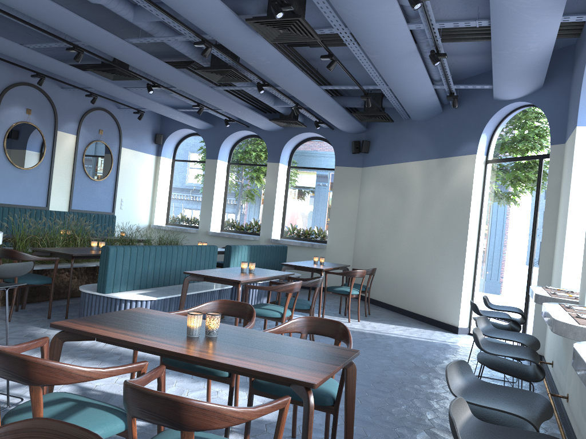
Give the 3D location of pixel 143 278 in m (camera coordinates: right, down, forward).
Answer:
(-1.71, 0.67, 5.82)

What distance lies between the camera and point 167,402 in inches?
64.8

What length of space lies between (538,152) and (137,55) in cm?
552

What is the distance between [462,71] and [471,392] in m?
6.39

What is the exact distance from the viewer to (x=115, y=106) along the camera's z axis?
11.1m

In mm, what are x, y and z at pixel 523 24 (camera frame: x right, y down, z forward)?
(2076, -1756, 4573)

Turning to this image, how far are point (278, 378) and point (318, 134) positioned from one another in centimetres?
934

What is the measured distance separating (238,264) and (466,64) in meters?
4.48

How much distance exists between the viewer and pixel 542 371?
2803mm

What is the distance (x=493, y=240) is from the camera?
732 centimetres

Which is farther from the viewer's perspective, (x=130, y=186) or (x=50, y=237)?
(x=130, y=186)

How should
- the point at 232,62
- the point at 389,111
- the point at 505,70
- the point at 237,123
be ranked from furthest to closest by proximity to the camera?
the point at 237,123
the point at 389,111
the point at 232,62
the point at 505,70

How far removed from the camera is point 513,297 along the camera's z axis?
6895mm

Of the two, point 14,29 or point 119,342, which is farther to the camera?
point 14,29

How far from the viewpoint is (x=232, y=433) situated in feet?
10.7

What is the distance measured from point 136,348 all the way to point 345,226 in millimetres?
8327

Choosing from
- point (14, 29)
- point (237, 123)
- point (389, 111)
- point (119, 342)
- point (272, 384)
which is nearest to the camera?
point (119, 342)

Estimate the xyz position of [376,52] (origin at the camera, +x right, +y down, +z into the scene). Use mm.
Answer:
(939, -1880, 5720)

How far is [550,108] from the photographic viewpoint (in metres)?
6.38

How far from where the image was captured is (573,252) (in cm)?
519

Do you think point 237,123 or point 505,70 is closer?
point 505,70

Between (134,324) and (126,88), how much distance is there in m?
7.32

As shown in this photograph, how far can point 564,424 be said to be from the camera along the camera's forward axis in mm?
3973
